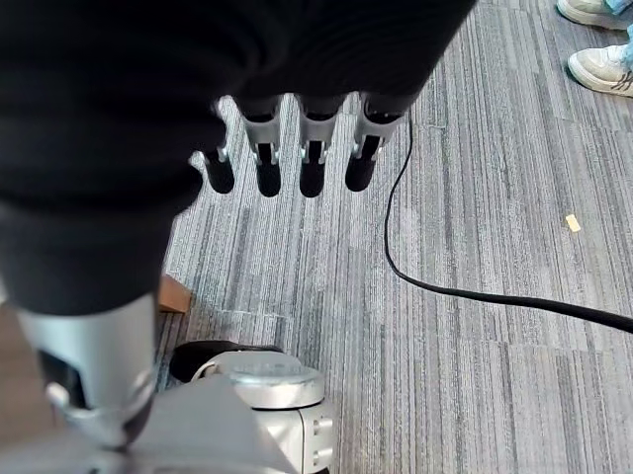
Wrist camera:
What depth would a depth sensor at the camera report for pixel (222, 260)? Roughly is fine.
26 in
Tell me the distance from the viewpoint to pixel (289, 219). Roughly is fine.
28 in
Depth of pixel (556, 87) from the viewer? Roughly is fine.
36 in
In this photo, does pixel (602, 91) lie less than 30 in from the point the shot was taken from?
No
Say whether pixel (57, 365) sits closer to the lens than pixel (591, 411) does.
Yes
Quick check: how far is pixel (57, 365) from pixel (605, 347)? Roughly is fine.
37 in
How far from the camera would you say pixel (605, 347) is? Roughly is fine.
27 in
